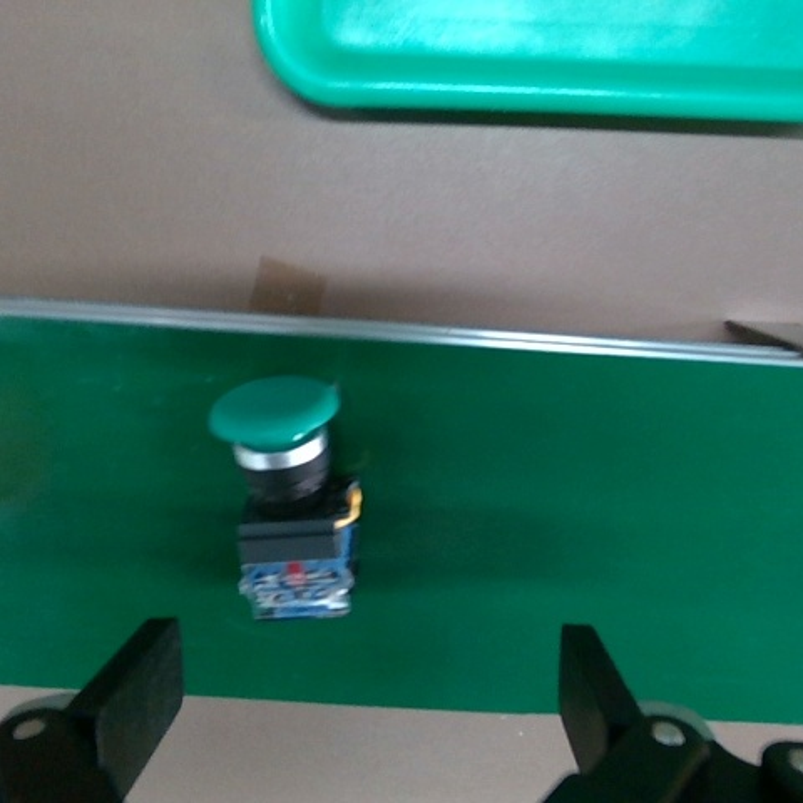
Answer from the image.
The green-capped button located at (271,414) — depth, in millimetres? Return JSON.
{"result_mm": 200}
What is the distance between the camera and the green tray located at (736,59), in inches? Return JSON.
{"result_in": 9.7}
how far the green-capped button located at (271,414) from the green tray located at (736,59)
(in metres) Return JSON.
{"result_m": 0.221}
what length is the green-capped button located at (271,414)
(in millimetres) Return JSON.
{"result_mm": 40}
